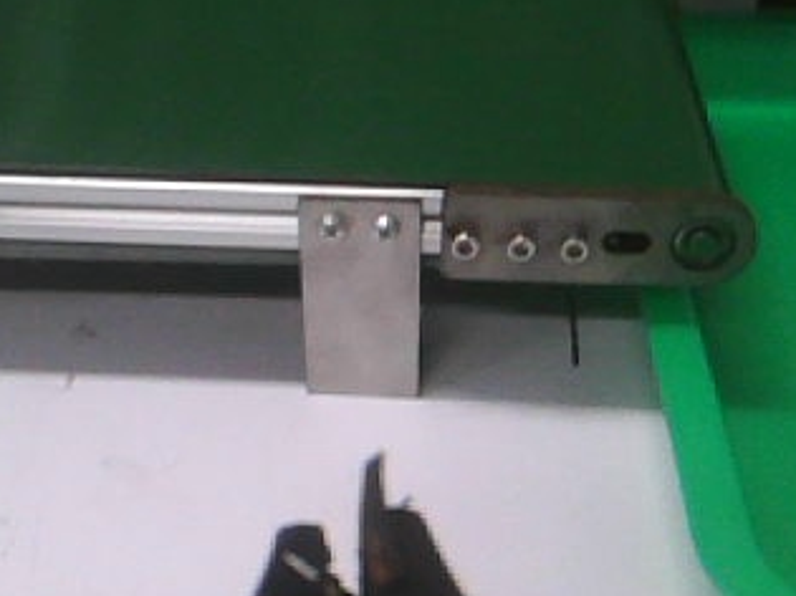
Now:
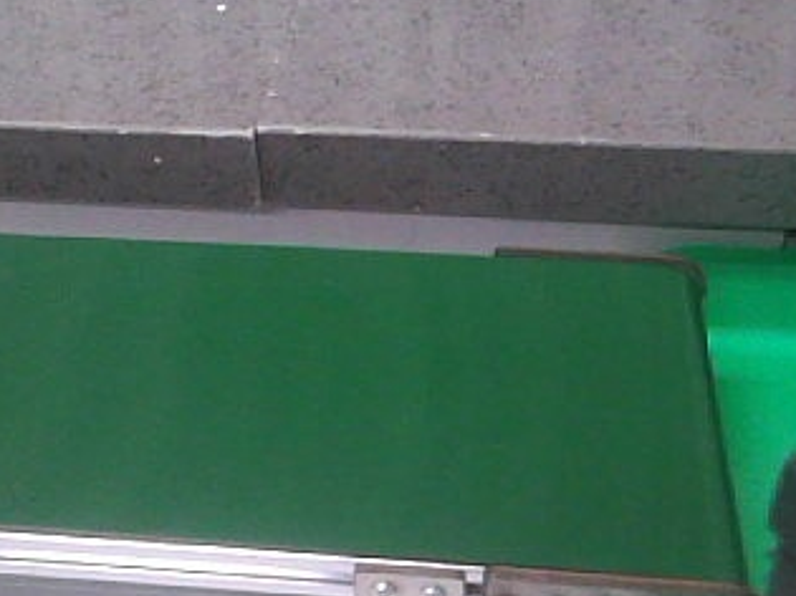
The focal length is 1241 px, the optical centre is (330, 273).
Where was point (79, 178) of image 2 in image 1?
out of view
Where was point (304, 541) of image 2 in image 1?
[242, 176]
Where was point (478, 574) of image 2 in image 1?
[437, 201]
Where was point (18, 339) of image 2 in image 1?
out of view
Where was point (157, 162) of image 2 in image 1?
out of view
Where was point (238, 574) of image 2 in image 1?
[168, 213]
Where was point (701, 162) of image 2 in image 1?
out of view
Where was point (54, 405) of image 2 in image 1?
out of view
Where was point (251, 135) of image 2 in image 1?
out of view
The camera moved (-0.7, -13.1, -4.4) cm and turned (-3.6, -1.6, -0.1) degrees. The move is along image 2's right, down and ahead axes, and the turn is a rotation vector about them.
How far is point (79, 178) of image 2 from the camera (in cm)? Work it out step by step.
Match in image 1: out of view, so can't triangulate
Estimated depth ≈ 54.8 cm
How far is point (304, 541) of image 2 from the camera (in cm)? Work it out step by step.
Match in image 1: (242, 176)
Lens distortion: small
Without the rotation = (242, 176) rotated by (3.6, 1.6, 0.1) degrees = (277, 97)
Parallax in y = 97 - 541 = -444 px
Pixels from centre = 97 - 273 = -176 px
Depth = (focal length * move down - pixels from centre * move ahead) / parallax = (1241 * (-13.1) - (-176) * (-4.4)) / (-444) = (-16257.1 - 774.4) / (-444) = -17031.5 / (-444) = 38.4 cm
